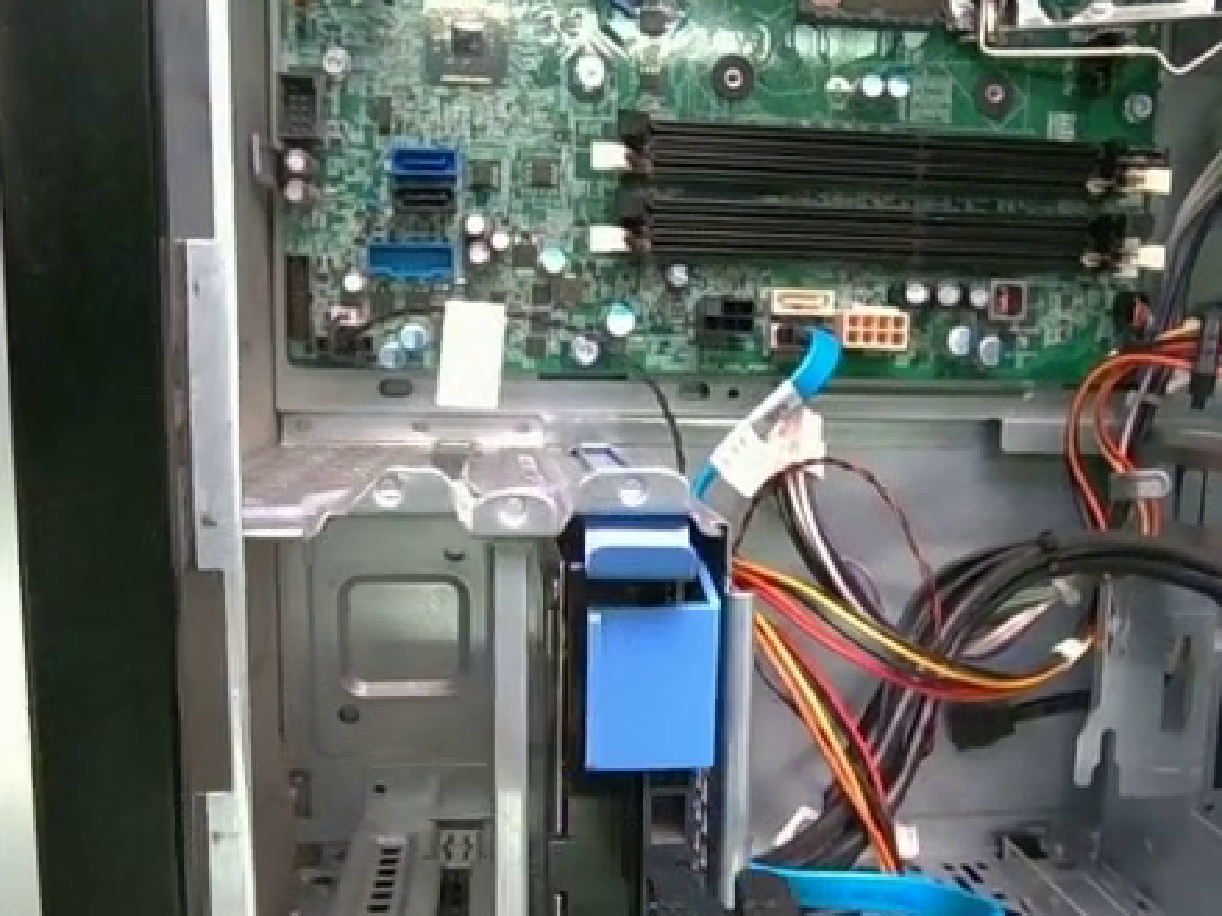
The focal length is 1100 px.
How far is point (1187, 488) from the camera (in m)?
0.307
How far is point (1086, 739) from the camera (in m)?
0.295
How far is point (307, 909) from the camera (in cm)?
28.1
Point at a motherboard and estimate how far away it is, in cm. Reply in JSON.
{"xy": [633, 73], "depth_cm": 29.7}
